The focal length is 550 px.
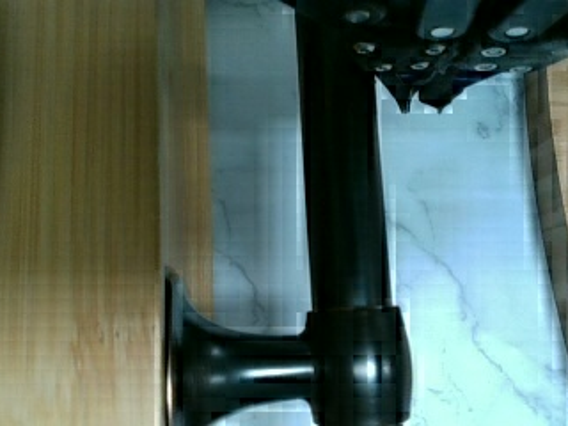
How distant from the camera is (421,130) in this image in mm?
245

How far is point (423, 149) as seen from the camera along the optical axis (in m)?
0.243

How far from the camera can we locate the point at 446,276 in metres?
0.235

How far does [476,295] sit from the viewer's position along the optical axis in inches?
9.22

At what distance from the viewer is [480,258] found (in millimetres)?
236

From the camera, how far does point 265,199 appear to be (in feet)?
0.770

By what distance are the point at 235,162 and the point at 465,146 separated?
4.07 inches

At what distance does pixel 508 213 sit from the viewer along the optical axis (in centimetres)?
23.9

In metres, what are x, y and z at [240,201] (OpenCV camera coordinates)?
(-0.018, -0.005, 0.234)

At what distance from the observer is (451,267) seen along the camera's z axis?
0.773 feet

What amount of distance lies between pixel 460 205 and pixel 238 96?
0.357ft

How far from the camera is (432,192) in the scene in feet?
0.786

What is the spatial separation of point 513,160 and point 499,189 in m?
0.016

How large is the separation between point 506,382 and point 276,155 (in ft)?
0.451

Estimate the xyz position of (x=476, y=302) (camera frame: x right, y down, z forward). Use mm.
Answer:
(83, 39, 234)

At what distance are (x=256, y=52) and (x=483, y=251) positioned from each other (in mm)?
134

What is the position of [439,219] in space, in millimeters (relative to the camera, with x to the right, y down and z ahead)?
(68, 3, 238)
